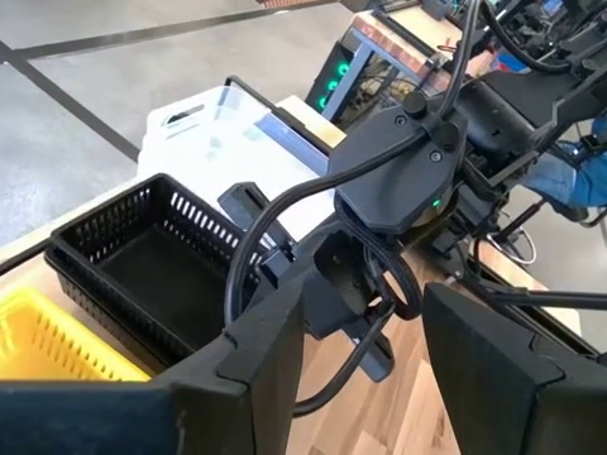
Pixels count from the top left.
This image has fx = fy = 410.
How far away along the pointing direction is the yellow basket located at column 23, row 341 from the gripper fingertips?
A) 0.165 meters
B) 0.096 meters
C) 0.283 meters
A
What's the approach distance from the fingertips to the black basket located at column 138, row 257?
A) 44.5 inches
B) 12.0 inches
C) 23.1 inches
B
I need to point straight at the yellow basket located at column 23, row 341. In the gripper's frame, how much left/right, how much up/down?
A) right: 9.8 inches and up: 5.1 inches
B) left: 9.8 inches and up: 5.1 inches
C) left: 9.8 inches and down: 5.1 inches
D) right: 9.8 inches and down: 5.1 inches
C
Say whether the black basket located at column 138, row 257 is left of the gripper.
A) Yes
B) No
A
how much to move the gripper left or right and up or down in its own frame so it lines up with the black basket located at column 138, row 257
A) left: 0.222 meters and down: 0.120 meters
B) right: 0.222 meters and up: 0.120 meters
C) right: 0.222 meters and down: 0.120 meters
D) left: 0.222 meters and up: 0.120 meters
A
